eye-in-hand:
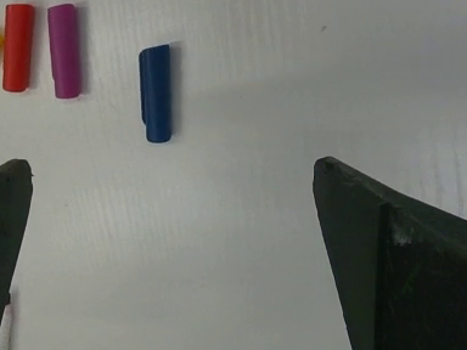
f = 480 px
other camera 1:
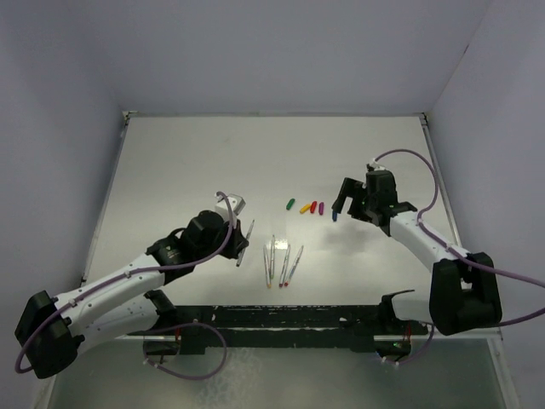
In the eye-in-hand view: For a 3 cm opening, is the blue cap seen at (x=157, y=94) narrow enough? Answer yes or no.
Yes
